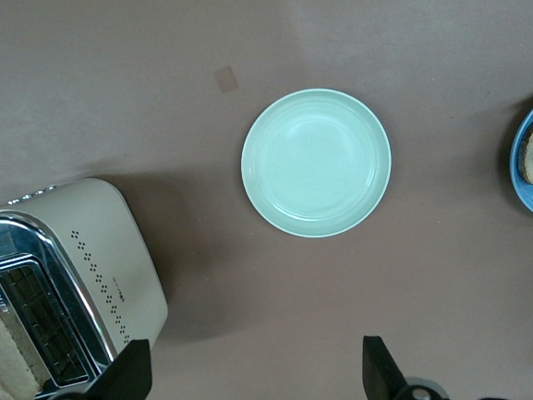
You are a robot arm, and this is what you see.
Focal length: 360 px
<question>Exercise: find the lateral displacement from the fingertips to the toasted slice at pixel (2, 367).</question>
<answer>25.5 centimeters to the left, more or less.</answer>
<question>How far do you have to raise or lower the gripper, in its own frame, to point straight at the toasted slice at pixel (2, 367)?</question>
<answer>The toasted slice at pixel (2, 367) is 10.1 centimeters down.</answer>
